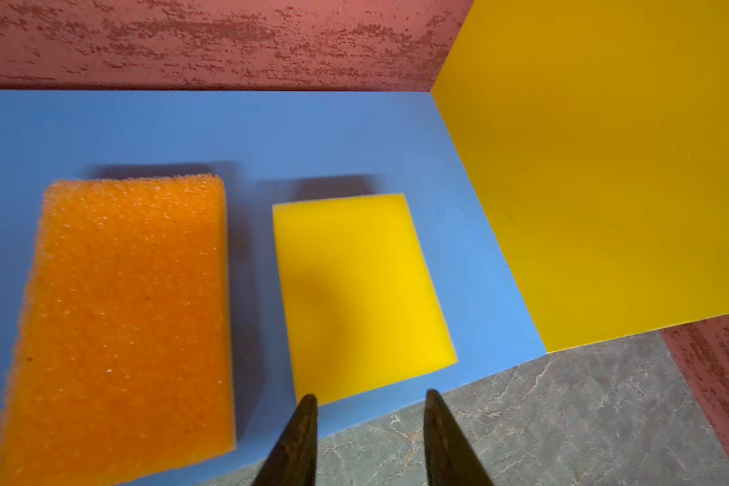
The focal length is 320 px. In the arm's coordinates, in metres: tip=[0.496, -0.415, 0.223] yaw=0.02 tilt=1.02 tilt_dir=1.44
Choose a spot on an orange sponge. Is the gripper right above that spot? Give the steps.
Orange sponge: pixel (118, 329)
Where the gripper would land: (335, 418)
Error right in the picture ≈ -0.088 m
Error up in the picture ≈ 0.027 m
Picture right, in the arm's axes = (cos(yaw), sin(yaw)) = (cos(0.02), sin(0.02)) = (1.000, 0.020)
Picture up, in the arm's axes = (-sin(yaw), cos(yaw)) = (-0.020, 1.000)
Move = error right * picture right + error up * picture up = -0.088 * (1.000, 0.020) + 0.027 * (-0.020, 1.000) = (-0.089, 0.025) m
Target = tip + move = (0.496, -0.415) + (-0.089, 0.025) = (0.407, -0.390) m
Length of the move = sqrt((-0.089)^2 + 0.025^2) = 0.092 m
Lined up (within 0.02 m)? 0.092 >= 0.02, so no
